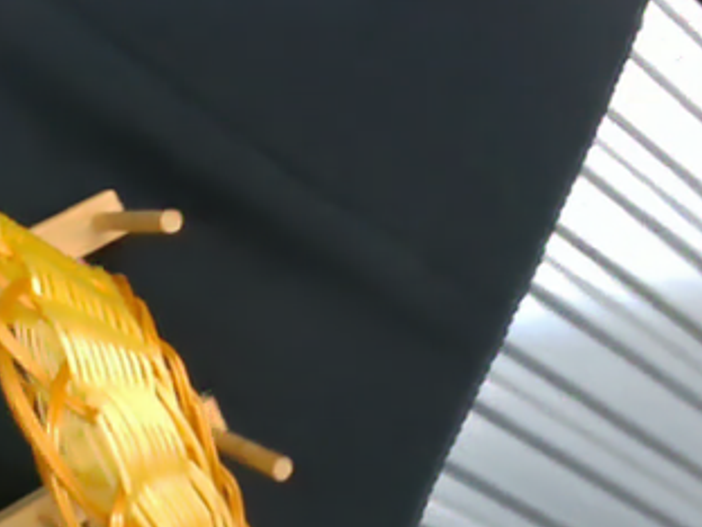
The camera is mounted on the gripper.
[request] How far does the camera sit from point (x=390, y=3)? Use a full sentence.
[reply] The camera sees point (x=390, y=3) at a depth of 563 mm.
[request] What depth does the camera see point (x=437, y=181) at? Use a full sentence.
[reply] The distance between the lens and point (x=437, y=181) is 586 mm.
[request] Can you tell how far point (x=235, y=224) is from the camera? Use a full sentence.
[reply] Point (x=235, y=224) has a depth from the camera of 520 mm.
